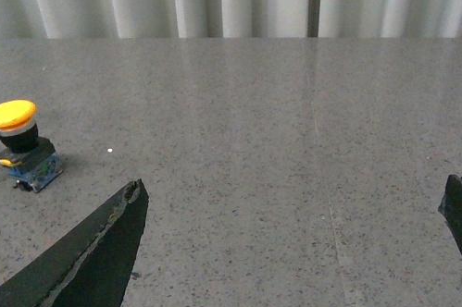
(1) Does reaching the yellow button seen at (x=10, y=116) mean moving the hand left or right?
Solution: left
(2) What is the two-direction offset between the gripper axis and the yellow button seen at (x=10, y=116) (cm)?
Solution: 20.4 left, 8.3 down
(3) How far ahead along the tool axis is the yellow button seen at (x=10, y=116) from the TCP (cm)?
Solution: 17.3
